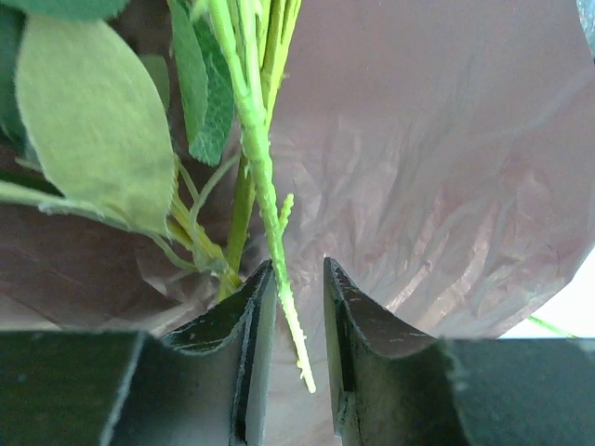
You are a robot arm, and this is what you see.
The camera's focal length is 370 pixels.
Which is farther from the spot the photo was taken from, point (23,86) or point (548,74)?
point (548,74)
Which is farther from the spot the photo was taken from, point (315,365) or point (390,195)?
point (315,365)
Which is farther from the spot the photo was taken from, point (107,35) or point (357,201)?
point (357,201)
